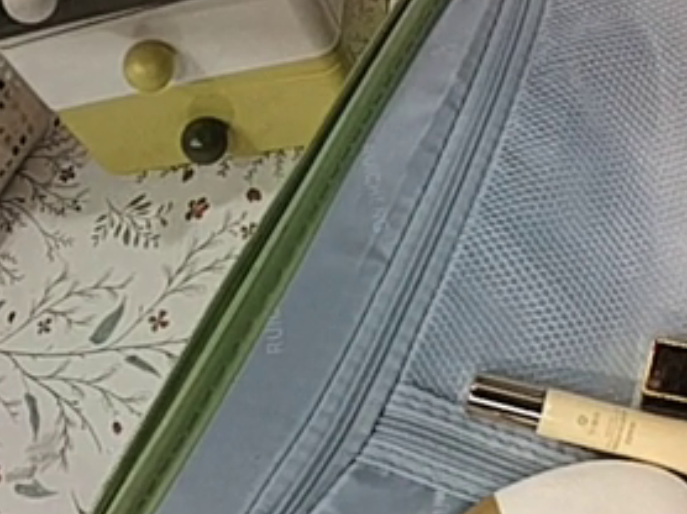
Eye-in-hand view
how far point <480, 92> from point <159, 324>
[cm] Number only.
23.3
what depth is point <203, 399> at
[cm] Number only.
31.7
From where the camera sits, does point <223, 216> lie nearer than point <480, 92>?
No
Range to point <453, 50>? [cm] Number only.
38.2
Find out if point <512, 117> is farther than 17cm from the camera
Yes
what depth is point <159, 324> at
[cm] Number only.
48.5
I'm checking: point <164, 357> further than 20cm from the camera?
Yes
